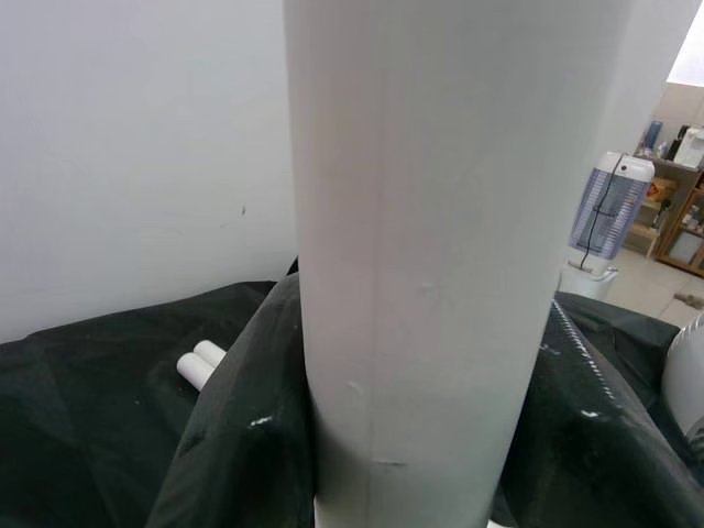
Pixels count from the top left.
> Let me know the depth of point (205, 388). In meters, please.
0.065 m
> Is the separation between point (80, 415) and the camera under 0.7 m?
Yes
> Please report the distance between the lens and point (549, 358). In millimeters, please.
63 mm
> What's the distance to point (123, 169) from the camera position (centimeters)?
48.7 cm
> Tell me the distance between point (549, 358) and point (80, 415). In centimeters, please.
53.4 cm
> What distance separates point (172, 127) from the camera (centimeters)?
50.7 cm
